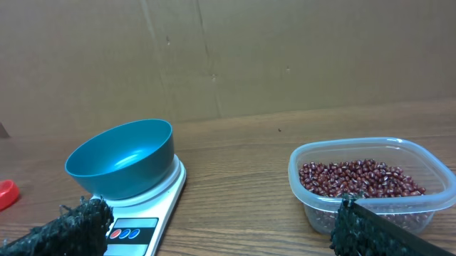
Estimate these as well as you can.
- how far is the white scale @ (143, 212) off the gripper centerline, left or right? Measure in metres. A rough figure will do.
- left by 0.12 m
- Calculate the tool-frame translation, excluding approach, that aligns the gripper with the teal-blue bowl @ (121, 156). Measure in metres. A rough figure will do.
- left by 0.20 m; down by 0.16 m
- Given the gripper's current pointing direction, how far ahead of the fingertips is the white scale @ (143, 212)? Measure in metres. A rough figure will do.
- about 0.18 m
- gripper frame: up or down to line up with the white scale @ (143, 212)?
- down
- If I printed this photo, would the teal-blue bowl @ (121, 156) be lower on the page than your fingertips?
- no
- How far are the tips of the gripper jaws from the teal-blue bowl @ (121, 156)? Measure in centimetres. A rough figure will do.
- about 39 cm
